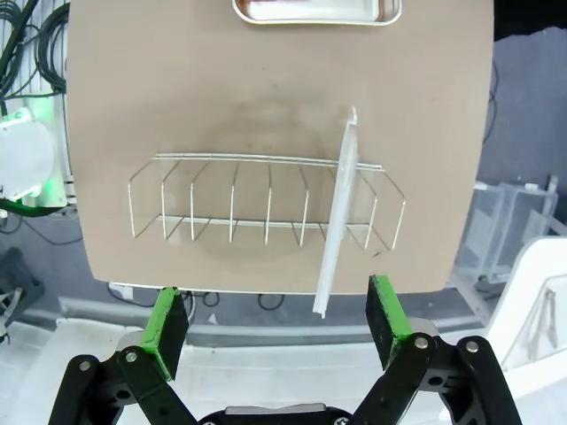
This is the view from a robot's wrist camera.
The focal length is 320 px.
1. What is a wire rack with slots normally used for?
It is normally used to hold flat items such as dishes upright and apart.
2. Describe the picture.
A robot gripper with green-tipped fingers faces a tan tabletop holding a wire rack, a long thin white object leaning across it, and part of a white tray.
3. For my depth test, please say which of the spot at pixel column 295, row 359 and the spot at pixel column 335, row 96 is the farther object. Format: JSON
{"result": "spot at pixel column 295, row 359"}
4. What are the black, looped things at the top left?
They are coiled cables.
